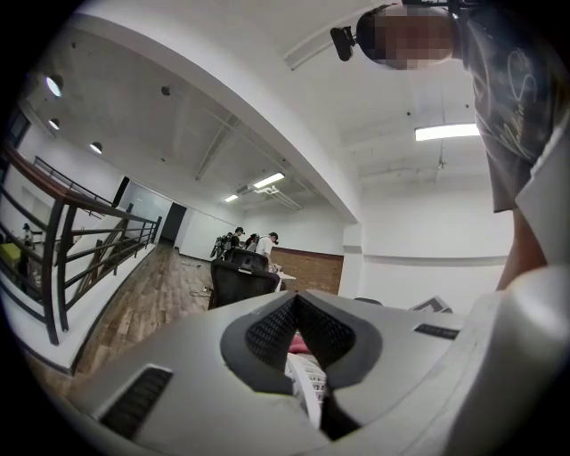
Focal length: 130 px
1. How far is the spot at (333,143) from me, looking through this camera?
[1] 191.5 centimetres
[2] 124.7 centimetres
[1]
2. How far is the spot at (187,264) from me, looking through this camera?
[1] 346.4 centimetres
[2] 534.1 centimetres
[1]
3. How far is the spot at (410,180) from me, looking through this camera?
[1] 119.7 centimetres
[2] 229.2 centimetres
[2]
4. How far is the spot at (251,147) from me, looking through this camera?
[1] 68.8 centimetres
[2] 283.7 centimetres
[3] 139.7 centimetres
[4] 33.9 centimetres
[2]
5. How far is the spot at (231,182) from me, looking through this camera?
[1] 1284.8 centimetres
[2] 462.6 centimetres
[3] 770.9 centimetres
[2]
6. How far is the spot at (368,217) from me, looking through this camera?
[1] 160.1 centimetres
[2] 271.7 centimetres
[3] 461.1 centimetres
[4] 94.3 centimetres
[2]
